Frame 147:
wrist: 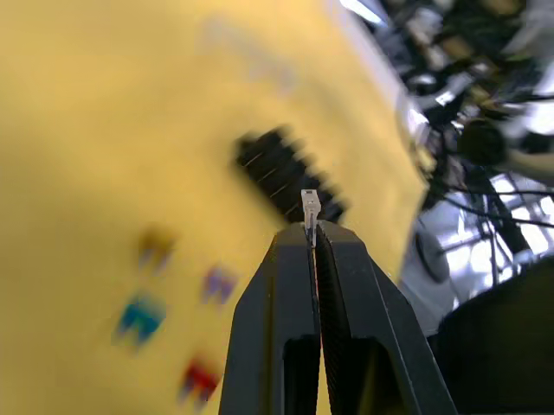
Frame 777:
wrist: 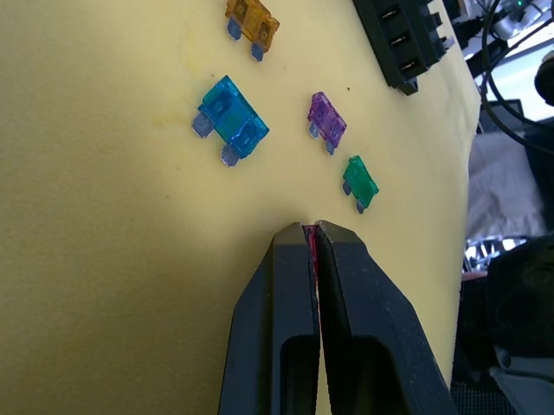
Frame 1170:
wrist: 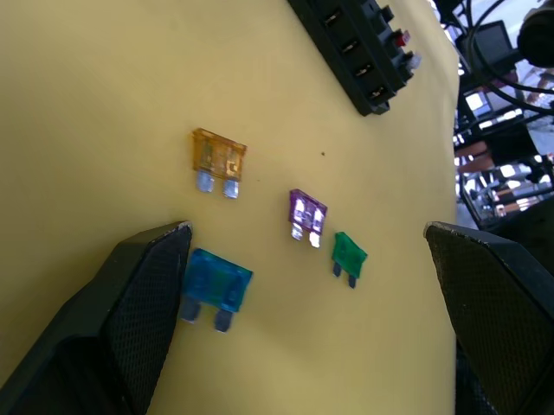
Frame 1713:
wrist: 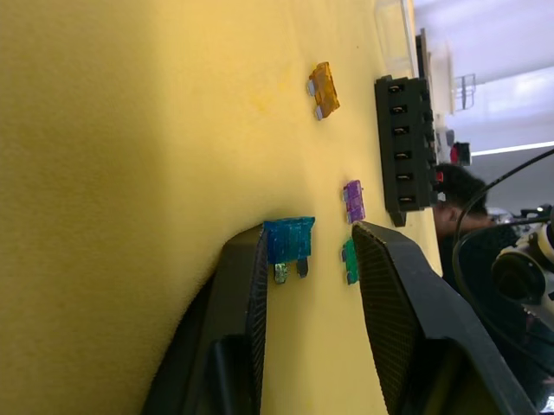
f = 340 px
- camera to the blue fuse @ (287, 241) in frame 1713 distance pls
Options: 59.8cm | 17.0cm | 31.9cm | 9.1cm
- 9.1cm
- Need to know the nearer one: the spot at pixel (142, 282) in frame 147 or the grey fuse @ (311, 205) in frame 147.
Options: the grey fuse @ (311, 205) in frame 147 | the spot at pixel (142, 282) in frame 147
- the grey fuse @ (311, 205) in frame 147
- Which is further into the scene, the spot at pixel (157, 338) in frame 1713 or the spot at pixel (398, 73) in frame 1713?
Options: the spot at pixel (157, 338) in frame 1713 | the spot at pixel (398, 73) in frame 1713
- the spot at pixel (398, 73) in frame 1713
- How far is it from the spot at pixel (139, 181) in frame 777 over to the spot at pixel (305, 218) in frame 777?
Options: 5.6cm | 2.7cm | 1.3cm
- 5.6cm
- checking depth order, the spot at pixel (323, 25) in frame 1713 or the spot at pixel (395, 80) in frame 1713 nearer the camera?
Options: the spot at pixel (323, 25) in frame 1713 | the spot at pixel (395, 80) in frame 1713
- the spot at pixel (323, 25) in frame 1713
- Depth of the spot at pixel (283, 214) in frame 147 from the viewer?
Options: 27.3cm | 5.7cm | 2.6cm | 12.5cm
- 27.3cm
